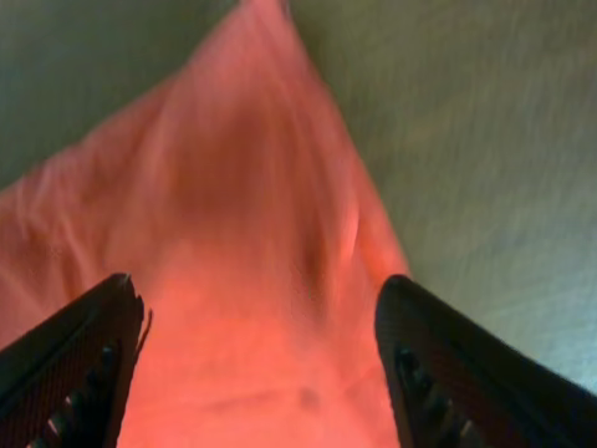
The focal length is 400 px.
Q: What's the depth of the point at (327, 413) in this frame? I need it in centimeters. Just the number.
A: 15.7
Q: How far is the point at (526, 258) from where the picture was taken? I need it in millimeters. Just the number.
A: 145
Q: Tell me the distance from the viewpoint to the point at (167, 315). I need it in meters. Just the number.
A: 0.175
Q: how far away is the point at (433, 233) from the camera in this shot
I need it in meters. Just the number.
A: 0.153
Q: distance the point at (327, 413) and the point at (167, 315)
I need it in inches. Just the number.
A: 3.1
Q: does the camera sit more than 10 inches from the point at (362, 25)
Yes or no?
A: No.
